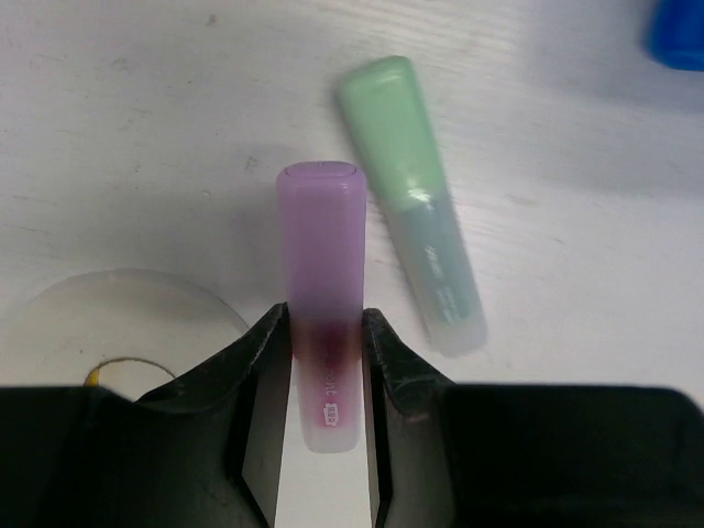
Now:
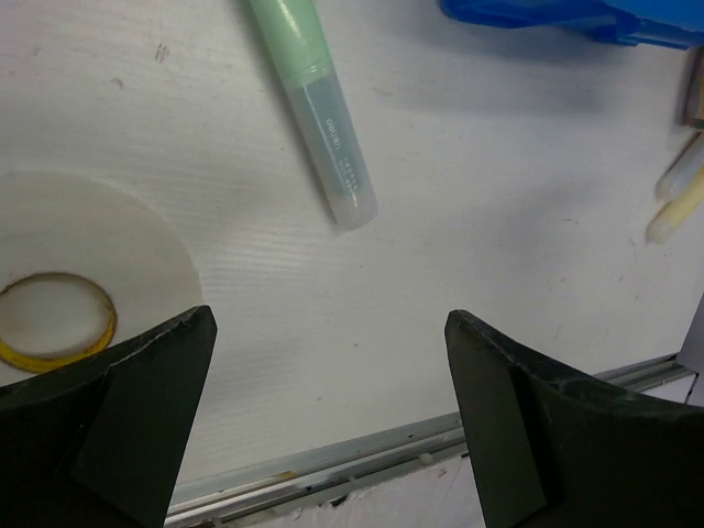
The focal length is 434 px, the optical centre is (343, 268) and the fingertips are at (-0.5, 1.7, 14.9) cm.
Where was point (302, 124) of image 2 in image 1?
[398, 248]
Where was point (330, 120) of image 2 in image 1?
[430, 247]
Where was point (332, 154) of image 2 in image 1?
[432, 281]
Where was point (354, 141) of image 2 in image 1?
[463, 264]
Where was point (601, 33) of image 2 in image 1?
out of view
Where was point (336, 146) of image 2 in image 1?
[435, 274]
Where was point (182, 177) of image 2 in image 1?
[264, 284]
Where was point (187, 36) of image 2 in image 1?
[279, 148]
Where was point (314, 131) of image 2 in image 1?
[412, 256]
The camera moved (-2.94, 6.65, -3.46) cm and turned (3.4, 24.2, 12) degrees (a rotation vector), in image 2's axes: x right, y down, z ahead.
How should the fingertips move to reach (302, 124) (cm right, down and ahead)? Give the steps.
In image 1: (398, 248)
Lens distortion: small
Without the rotation = (398, 248) rotated by (-3.4, -24.2, -12) degrees = (209, 282)
Shift in y = 282 - 124 = 158 px
Pixels from centre = 282 - 268 = 14 px
Depth = (focal length * move down - pixels from centre * move ahead) / shift = (434 * 6.65 - 14 * (-3.46)) / 158 = (2886.1 - (-48.44)) / 158 = 2934.54 / 158 = 18.6 cm
Right of the camera = (x - centre x) * depth / focal length = (302 - 343) * 18.6 / 434 = -1.8 cm
Down from the camera = (y - centre y) * depth / focal length = (124 - 268) * 18.6 / 434 = -6.2 cm
Offset = (right, down, depth) - fingertips = (-1.8, -6.2, 18.6) - (-0.5, 1.7, 14.9) = (-1.3, -7.9, 3.7) cm
Between the fingers? no
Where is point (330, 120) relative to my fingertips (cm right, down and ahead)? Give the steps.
In image 1: (430, 247)
Lens distortion: small
Without the rotation = (430, 247) rotated by (-3.4, -24.2, -12) degrees = (242, 275)
Shift in y = 275 - 120 = 155 px
Pixels from centre = 275 - 268 = 7 px
Depth = (focal length * move down - pixels from centre * move ahead) / shift = (434 * 6.65 - 7 * (-3.46)) / 155 = (2886.1 - (-24.22)) / 155 = 2910.32 / 155 = 18.8 cm
Right of the camera = (x - centre x) * depth / focal length = (330 - 343) * 18.8 / 434 = -0.6 cm
Down from the camera = (y - centre y) * depth / focal length = (120 - 268) * 18.8 / 434 = -6.4 cm
Offset = (right, down, depth) - fingertips = (-0.6, -6.4, 18.8) - (-0.5, 1.7, 14.9) = (-0.1, -8.1, 3.9) cm
Between the fingers? no
